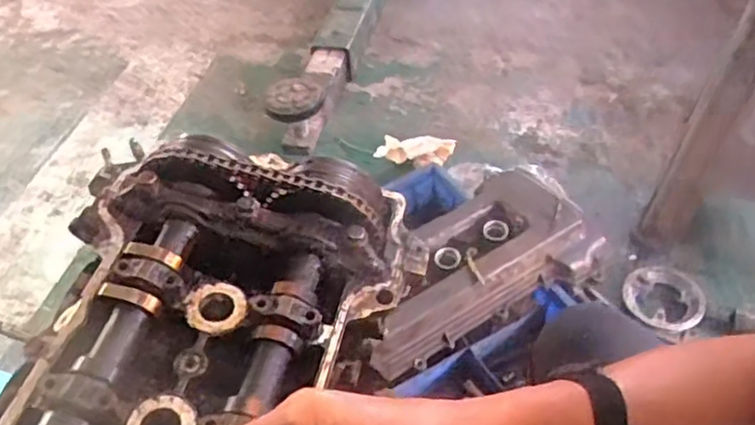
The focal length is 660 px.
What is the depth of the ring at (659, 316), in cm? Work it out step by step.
Endpoints: (622, 299), (706, 299)
Actual size ~ 13.7 cm
Apparent size = 706 - 622 = 84 px
Depth = focal length * actual size / apparent size = 660 * 13.7 / 84 = 107.6 cm
